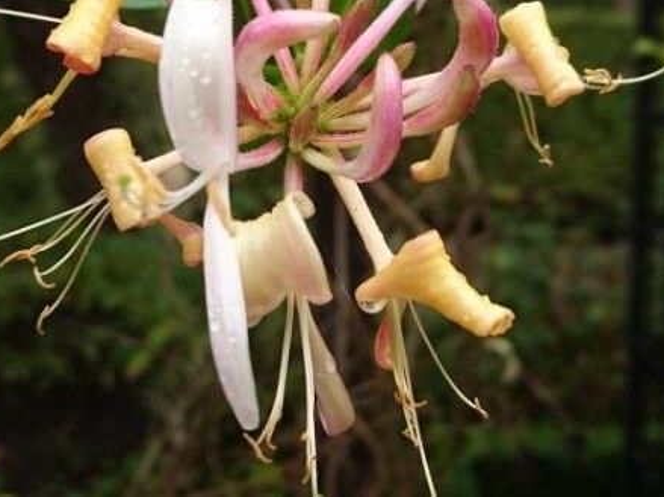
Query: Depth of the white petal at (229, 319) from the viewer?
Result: 7.0 in.
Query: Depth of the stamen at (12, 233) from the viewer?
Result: 8.4 in.
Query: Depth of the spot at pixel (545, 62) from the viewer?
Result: 7.7 in.
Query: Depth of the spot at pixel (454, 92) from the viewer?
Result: 7.9 in.
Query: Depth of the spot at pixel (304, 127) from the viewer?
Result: 8.3 in.
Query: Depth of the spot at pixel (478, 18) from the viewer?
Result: 7.8 in.
